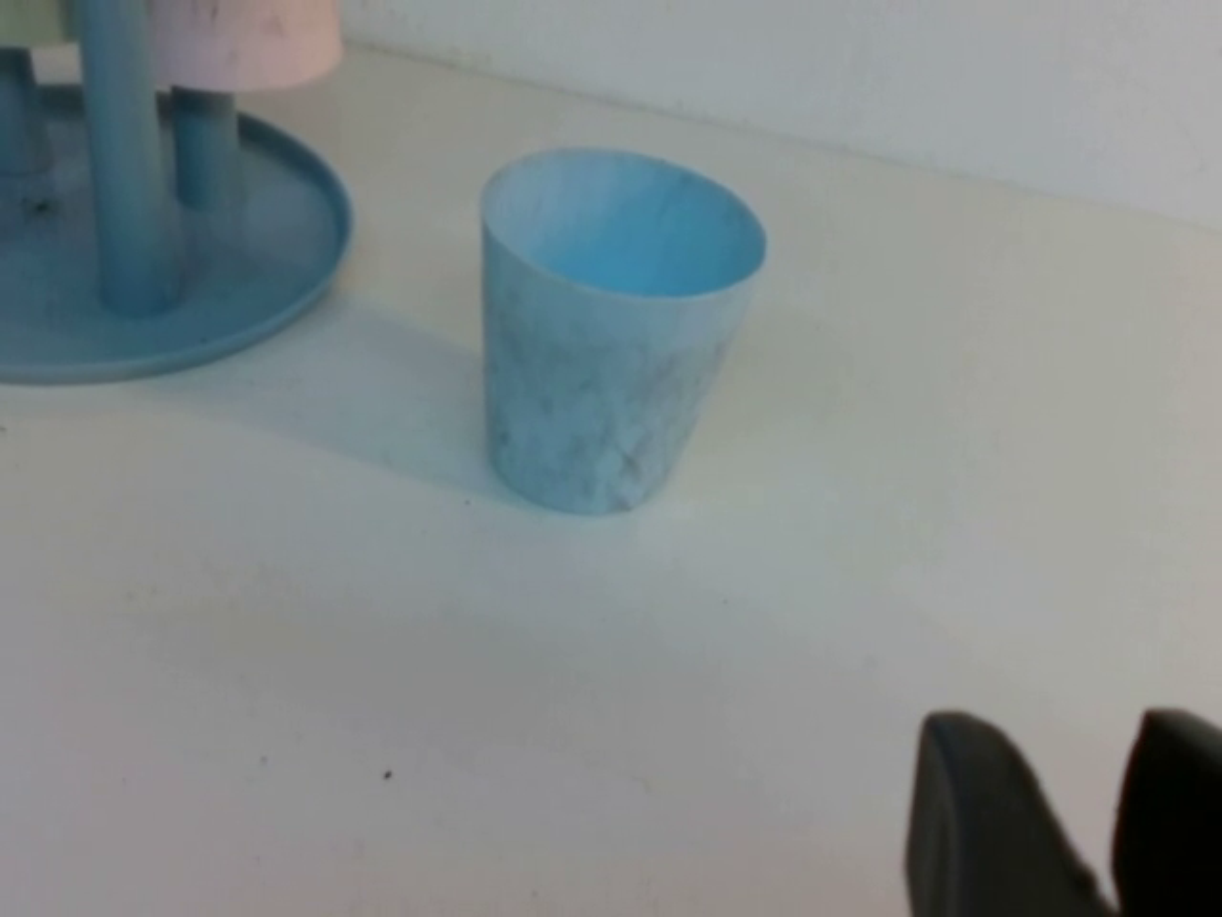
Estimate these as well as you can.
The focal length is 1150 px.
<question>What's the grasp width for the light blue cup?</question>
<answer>~0.070 m</answer>
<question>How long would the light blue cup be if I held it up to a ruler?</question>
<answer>~0.108 m</answer>
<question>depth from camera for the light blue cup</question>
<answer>~0.364 m</answer>
